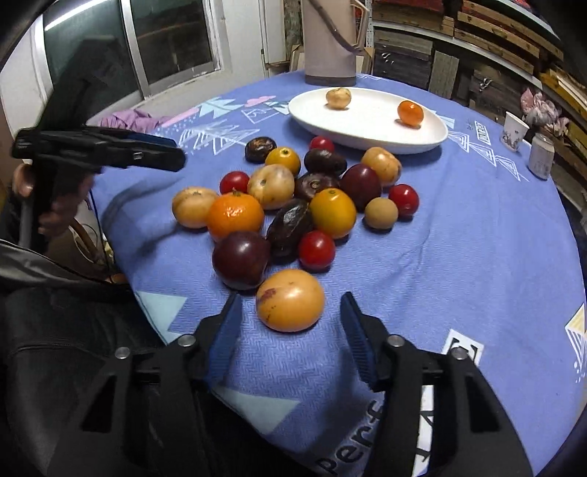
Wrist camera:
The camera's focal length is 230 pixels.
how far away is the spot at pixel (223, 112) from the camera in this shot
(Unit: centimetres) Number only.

42.0

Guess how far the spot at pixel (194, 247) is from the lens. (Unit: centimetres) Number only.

18.4

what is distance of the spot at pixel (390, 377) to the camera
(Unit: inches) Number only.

2.2

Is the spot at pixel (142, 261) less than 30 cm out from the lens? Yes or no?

Yes

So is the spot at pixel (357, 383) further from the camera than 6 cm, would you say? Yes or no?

Yes

